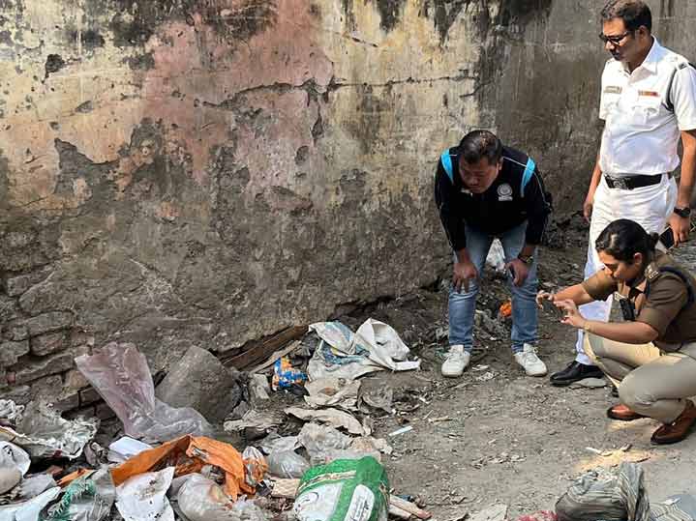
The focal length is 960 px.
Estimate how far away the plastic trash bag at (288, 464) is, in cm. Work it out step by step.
Endpoints: (267, 464), (309, 464)
Actual span: about 18.1 cm
Span in the image = 309 - 267 = 42 px
Depth = focal length * actual span / span in the image = 960 * 18.1 / 42 = 413.7 cm
